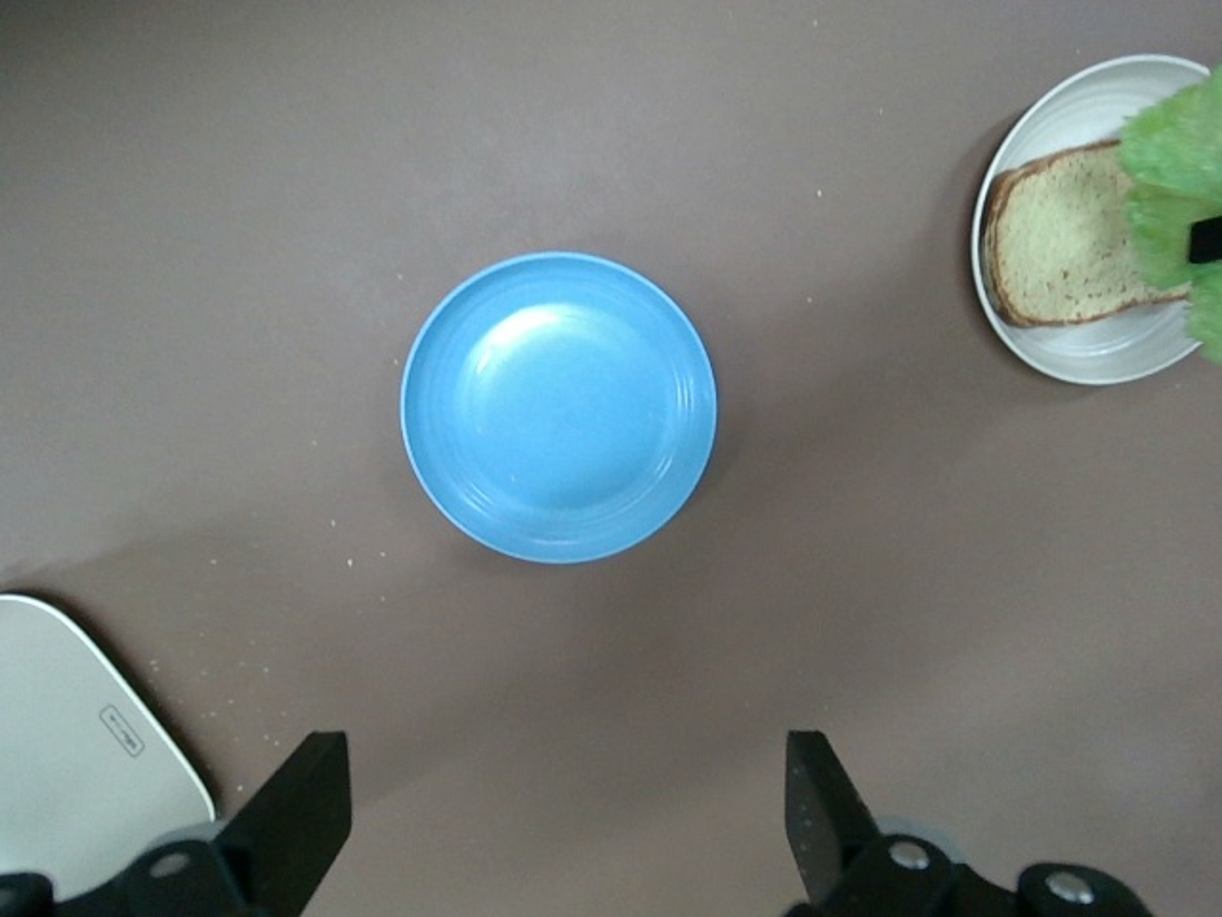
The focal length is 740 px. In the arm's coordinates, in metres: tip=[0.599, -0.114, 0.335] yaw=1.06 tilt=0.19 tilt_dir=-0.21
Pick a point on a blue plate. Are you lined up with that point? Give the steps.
Blue plate: pixel (562, 392)
Spot straight below the gripper: (571, 424)
Error right in the image ≈ -0.005 m
Error up in the image ≈ 0.021 m
Image right, in the arm's axes = (cos(yaw), sin(yaw)) = (cos(1.06), sin(1.06)) = (0.489, 0.872)
Image up, in the arm's axes = (-sin(yaw), cos(yaw)) = (-0.872, 0.489)
Move = error right · image right + error up · image up = -0.005 · (0.489, 0.872) + 0.021 · (-0.872, 0.489) = (-0.021, 0.006) m
Goal = tip + move = (0.599, -0.114) + (-0.021, 0.006) = (0.578, -0.108) m
Distance to move = √((-0.021)² + 0.006²) = 0.022 m
Lined up (within 0.02 m)? 0.022 ≥ 0.02, so no
